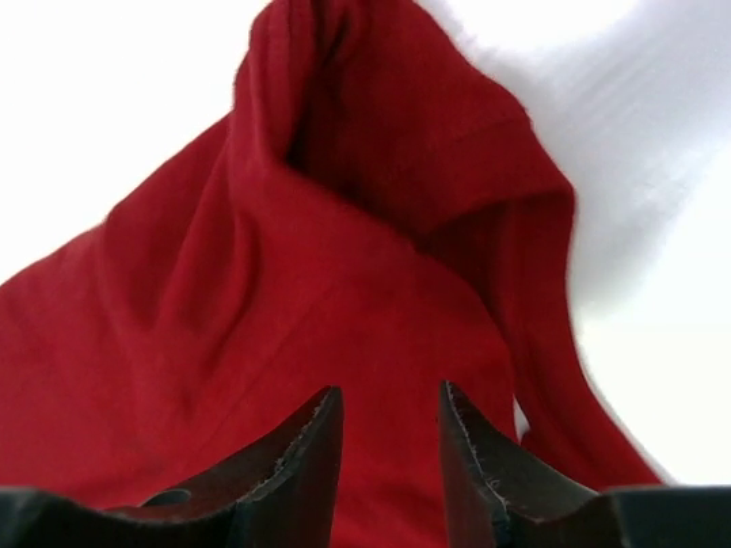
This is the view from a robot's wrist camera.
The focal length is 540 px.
Quick one: lateral offset from the jaws to the red cloth seen at 361,233? (in centimeters) Return JSON. Count right as positive. Answer: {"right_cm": -0.9}
7 centimeters forward along the gripper axis — would that still leave it short of the red cloth seen at 361,233? Return JSON. Answer: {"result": false}
